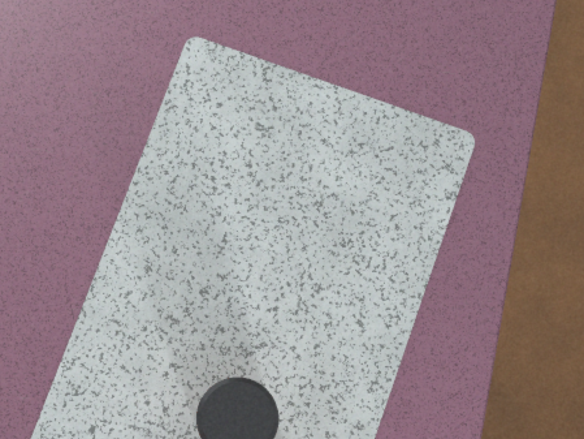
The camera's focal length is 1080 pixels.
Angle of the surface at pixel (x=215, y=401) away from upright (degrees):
89 degrees
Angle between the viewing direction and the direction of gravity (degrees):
13 degrees
